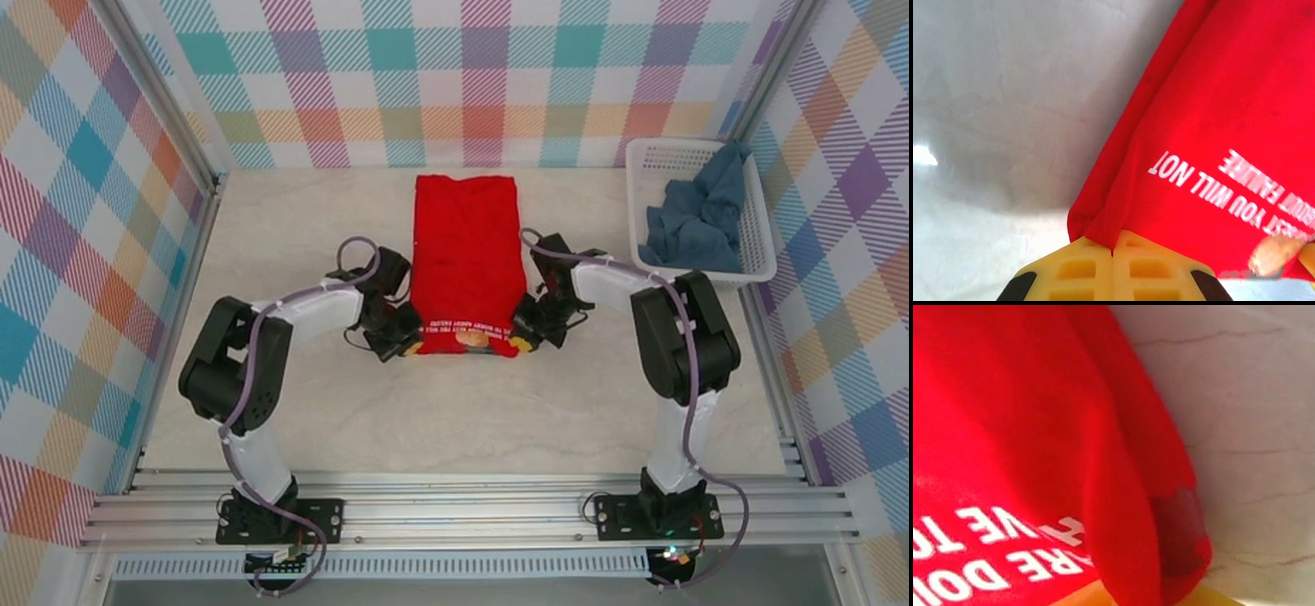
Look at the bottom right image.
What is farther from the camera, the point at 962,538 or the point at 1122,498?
the point at 962,538

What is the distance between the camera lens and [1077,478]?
69mm

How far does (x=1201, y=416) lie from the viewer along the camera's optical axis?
0.212 feet

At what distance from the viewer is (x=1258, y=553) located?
80 millimetres

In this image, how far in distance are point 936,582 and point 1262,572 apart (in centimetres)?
6.0

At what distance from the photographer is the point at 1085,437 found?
0.207 ft

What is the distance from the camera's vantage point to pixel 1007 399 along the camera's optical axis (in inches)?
2.43

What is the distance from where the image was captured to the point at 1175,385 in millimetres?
63

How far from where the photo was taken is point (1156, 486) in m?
0.067

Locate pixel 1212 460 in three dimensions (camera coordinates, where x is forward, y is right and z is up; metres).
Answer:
(0.070, 0.014, -0.001)

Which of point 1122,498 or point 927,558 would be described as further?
point 927,558

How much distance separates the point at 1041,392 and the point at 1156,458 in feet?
0.055

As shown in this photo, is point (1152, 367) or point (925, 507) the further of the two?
point (925, 507)

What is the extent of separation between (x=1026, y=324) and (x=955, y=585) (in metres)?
0.061

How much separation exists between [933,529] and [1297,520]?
0.058 m

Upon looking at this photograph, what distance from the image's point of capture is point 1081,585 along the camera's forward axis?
87 millimetres

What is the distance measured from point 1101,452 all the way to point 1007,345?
0.056 ft

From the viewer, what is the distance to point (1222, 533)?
0.080 metres

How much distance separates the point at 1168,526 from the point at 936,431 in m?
0.035

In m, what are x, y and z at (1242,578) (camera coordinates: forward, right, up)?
(0.087, 0.022, -0.021)

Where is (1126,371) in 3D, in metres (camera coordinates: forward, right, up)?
(0.059, 0.001, 0.010)
